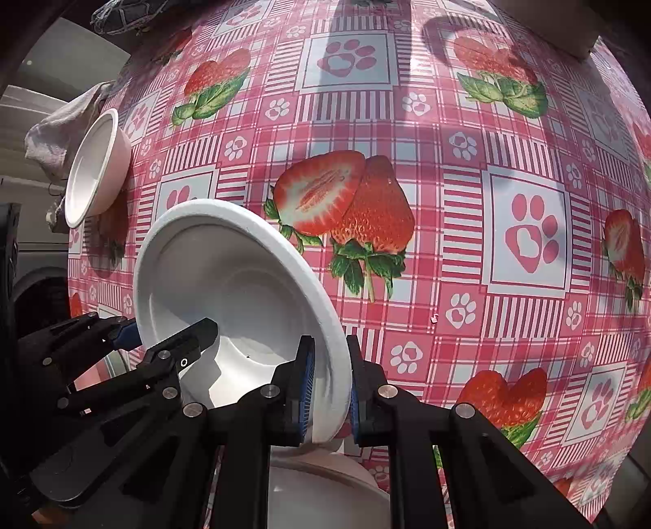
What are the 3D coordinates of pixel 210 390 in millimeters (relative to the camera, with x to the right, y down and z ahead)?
(-72, 69, 132)

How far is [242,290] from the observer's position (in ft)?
0.447

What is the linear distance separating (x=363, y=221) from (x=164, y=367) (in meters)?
0.114

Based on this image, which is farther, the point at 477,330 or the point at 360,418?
the point at 477,330

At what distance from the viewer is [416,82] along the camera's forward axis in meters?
0.114

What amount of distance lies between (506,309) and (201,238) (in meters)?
0.165

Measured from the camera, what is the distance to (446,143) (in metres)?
0.113

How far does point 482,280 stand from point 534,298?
3.7 cm

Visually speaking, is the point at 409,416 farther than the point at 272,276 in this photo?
No

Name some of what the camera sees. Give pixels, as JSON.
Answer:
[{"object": "white dish", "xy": [325, 488]}, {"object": "cloth", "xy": [61, 126]}]

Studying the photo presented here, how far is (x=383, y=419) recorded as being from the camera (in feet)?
0.225

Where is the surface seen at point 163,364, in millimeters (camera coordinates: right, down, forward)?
(-66, 35, 81)

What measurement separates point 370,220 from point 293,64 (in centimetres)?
13.0

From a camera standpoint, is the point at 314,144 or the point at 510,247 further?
the point at 314,144

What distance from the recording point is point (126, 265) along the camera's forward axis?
0.171 m

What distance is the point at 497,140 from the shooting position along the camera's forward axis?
105 mm

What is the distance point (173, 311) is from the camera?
12.8 cm

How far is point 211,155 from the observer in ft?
0.477
